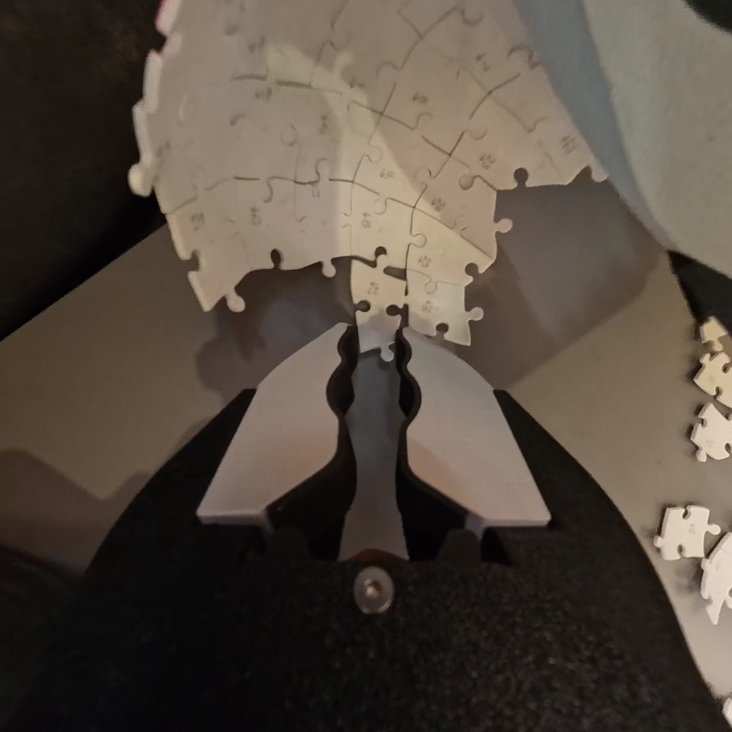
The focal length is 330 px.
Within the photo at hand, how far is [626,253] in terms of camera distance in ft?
0.557

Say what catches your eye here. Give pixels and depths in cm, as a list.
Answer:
- curved puzzle shell (324,131): 10.5 cm

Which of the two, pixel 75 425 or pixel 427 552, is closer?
pixel 75 425

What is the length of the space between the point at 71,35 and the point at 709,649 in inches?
14.89

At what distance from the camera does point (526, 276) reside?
162 mm

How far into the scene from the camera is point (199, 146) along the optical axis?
0.258ft

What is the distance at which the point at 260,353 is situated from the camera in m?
0.143

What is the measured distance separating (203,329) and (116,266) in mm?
39

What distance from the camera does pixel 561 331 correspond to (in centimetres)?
16.6

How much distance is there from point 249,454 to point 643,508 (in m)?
0.209

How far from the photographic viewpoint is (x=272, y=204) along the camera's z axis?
0.354ft

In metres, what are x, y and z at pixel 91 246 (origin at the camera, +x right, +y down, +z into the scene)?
(-0.102, -0.045, 0.128)

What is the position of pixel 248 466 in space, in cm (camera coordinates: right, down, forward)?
(-2.5, 2.1, 7.3)

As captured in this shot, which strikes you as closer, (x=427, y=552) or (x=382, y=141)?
(x=382, y=141)

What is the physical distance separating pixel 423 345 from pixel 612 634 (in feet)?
0.263

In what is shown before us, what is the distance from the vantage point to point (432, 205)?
5.36 inches

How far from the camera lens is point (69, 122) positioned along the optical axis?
4.05 inches

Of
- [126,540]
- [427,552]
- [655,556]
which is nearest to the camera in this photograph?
[126,540]
